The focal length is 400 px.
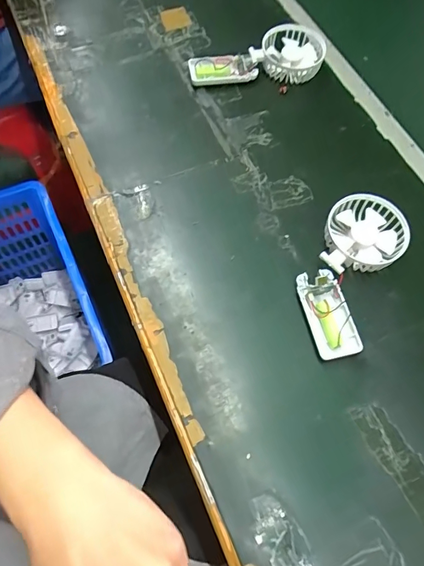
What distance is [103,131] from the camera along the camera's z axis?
0.522m

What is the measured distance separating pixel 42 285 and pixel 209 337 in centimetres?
78.9

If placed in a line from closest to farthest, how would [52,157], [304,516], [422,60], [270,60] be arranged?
[304,516] < [270,60] < [422,60] < [52,157]

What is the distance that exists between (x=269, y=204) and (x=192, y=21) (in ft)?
1.139

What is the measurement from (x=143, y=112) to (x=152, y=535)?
19.49 inches

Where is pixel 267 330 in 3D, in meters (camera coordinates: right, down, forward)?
(0.058, 0.050, 0.425)

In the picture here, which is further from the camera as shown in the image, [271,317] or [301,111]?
[301,111]

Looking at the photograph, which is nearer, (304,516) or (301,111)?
(304,516)

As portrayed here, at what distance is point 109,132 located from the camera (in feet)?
1.709

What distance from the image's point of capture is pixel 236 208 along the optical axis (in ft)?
1.613

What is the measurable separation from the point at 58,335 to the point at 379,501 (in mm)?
829

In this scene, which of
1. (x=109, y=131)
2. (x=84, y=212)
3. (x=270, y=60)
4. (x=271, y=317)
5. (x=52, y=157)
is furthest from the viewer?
(x=84, y=212)

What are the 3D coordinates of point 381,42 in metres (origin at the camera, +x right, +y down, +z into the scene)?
(0.330, -0.467, 0.779)

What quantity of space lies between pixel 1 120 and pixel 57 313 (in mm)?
466

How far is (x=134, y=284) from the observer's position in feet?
1.471

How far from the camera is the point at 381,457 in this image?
379 mm

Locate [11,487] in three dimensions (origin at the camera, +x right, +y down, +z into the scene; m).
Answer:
(-0.115, 0.117, 0.229)

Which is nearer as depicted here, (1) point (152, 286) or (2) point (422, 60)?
(1) point (152, 286)

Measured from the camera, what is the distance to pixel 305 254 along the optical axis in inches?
18.15

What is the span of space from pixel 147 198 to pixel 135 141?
8.8 centimetres

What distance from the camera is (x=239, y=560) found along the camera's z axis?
0.341 meters

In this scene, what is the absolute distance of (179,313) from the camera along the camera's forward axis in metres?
0.435

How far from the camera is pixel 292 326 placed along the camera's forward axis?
42.5 centimetres
